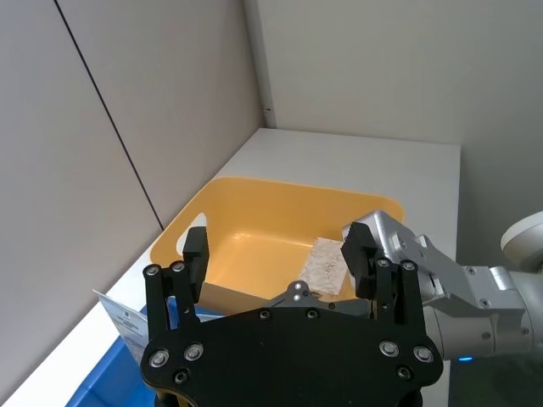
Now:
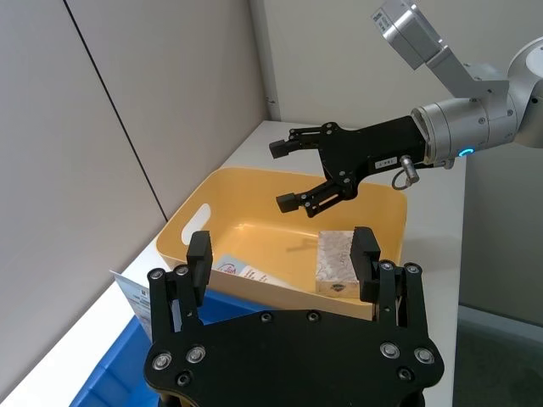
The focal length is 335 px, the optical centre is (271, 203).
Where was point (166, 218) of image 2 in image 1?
[162, 226]
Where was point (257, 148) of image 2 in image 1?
[253, 157]
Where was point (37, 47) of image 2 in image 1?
[27, 48]
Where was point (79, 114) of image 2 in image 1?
[70, 119]
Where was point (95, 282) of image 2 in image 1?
[83, 293]
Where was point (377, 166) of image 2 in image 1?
moved
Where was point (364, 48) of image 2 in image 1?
[362, 57]
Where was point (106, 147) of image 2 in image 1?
[98, 154]
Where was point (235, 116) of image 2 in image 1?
[231, 123]
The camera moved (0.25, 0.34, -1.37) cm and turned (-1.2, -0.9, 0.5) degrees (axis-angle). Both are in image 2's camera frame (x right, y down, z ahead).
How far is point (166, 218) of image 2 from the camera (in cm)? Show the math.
Match in image 1: (162, 226)
Lens distortion: small
Without the rotation = (162, 226) rotated by (1.2, 0.9, -0.5) degrees = (168, 220)
Parallax in x = 168 - 166 = 2 px, too small to triangulate
Depth by eye ≈ 66.8 cm
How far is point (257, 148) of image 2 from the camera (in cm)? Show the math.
Match in image 1: (253, 157)
Lens distortion: small
Without the rotation = (253, 157) rotated by (1.2, 0.9, -0.5) degrees = (258, 150)
Parallax in y = 150 - 148 = 2 px, too small to triangulate
Depth by eye ≈ 87.4 cm
